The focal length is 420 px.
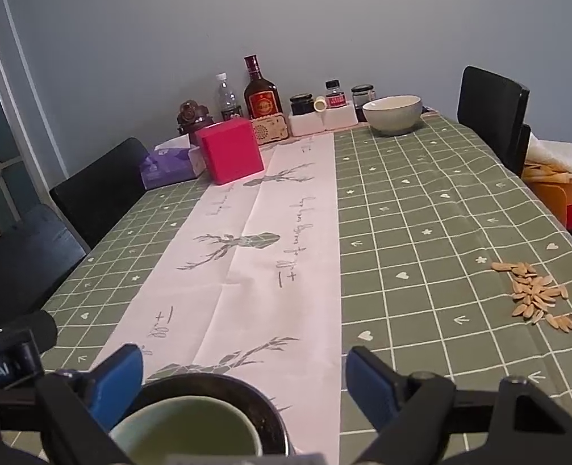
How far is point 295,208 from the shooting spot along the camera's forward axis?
729mm

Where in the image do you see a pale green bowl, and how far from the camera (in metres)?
(190, 428), 0.220 metres

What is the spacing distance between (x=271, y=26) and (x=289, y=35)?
0.06 metres

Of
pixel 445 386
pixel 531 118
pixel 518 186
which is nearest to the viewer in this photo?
pixel 445 386

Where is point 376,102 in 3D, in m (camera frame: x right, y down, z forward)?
(0.234, -0.331, 1.038)

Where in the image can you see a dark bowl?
(270, 409)

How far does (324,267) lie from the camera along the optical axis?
1.773ft

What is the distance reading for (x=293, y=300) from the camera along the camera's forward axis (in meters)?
0.49

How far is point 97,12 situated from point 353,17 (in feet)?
2.58

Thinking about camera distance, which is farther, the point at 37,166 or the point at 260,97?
the point at 37,166

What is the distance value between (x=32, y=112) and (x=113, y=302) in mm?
1091

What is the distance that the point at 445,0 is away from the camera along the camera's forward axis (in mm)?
1046

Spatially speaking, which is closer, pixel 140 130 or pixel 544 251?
pixel 544 251

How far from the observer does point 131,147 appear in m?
1.13

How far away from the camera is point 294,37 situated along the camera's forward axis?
1.14 metres

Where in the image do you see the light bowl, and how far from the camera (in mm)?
(393, 113), 943 mm

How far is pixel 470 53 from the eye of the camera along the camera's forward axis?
3.636 feet

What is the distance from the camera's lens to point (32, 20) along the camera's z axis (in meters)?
1.14

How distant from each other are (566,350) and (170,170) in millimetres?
947

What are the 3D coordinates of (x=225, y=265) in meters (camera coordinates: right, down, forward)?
(-0.087, 0.047, 0.610)
